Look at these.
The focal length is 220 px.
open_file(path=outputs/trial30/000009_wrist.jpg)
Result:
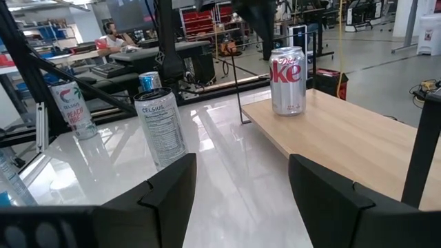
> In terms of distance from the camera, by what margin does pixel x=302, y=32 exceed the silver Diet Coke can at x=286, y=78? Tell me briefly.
Something like 165 centimetres.
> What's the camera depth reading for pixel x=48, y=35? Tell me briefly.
388 centimetres, roughly.
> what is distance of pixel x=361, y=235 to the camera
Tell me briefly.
Around 6 centimetres.
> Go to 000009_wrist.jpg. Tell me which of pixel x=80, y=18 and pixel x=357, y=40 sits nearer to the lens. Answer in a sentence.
Pixel x=80, y=18 is closer.
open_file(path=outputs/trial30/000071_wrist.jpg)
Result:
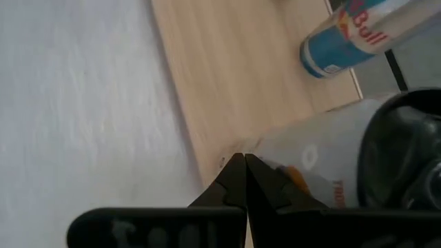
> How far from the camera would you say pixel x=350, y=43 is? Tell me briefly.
Close to 18 centimetres.
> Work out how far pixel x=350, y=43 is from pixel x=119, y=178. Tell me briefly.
Roughly 24 centimetres in a straight line.
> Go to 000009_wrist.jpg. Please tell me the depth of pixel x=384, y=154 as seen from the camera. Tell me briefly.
29 centimetres or so.
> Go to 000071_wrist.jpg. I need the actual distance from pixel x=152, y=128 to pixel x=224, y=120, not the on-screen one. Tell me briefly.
approx 8 centimetres
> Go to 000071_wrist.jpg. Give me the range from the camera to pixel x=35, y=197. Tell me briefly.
About 20 centimetres from the camera.
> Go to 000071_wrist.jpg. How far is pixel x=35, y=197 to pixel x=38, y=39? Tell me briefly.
Roughly 16 centimetres.
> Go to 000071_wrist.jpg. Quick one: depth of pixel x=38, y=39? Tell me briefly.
Around 23 centimetres.
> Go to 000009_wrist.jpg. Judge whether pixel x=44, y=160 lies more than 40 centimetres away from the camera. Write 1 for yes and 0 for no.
1
